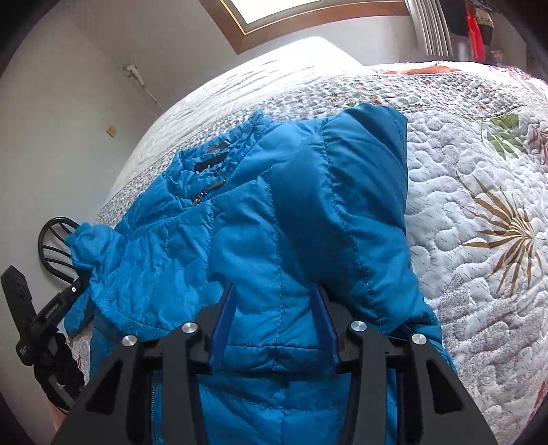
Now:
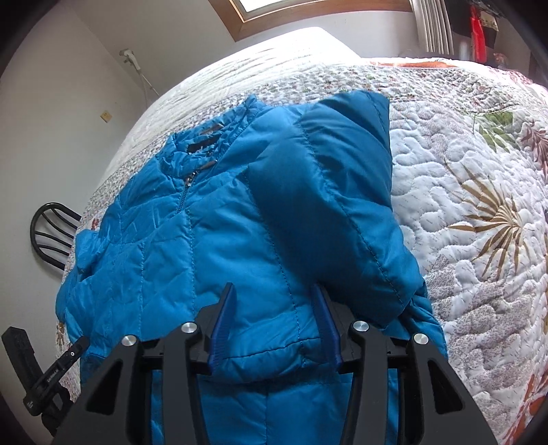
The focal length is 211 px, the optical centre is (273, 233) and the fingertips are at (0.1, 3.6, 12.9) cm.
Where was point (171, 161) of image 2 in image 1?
[178, 180]
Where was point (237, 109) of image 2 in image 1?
[243, 125]
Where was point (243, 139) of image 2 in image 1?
[251, 157]
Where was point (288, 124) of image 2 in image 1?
[297, 141]
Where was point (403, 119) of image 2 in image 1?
[413, 132]
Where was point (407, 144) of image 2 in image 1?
[418, 158]
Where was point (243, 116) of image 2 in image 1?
[250, 133]
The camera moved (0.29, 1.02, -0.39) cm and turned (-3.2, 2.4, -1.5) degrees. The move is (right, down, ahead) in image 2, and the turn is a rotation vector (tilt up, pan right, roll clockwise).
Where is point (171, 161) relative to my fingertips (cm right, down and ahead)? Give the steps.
Same point in image 1: (178, 180)
Lens distortion: too large to triangulate
Depth ≈ 27.2 cm
Right of the camera ≈ -15.2 cm
Down from the camera ≈ -10.6 cm
Offset = (right, down, depth) - fingertips = (-15.2, -10.6, 27.2) - (0.1, 3.6, 12.9) = (-15.3, -14.2, 14.3) cm
Between the fingers? no
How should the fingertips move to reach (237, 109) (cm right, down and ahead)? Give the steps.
Same point in image 1: (243, 125)
Lens distortion: too large to triangulate
Depth ≈ 27.2 cm
Right of the camera ≈ -5.4 cm
Down from the camera ≈ -18.5 cm
Offset = (right, down, depth) - fingertips = (-5.4, -18.5, 27.2) - (0.1, 3.6, 12.9) = (-5.5, -22.1, 14.3) cm
Between the fingers? no
